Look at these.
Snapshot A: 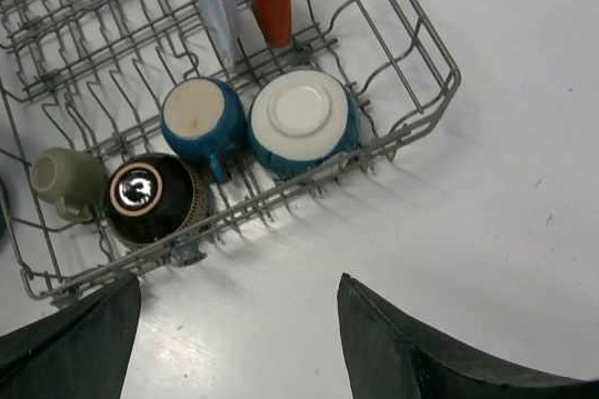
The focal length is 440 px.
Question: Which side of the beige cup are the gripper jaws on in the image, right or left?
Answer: right

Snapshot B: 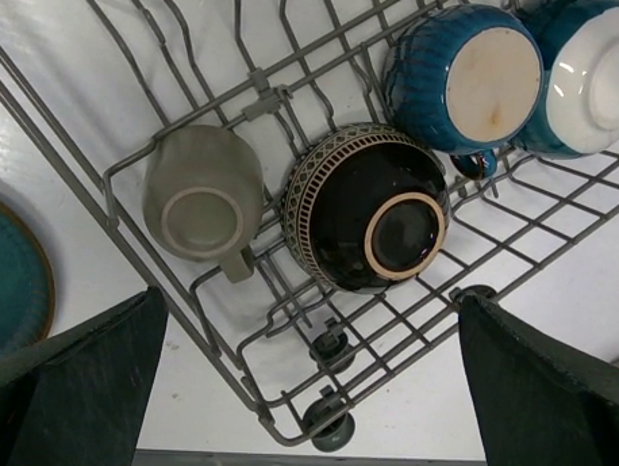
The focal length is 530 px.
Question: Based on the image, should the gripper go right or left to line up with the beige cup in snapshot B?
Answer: left

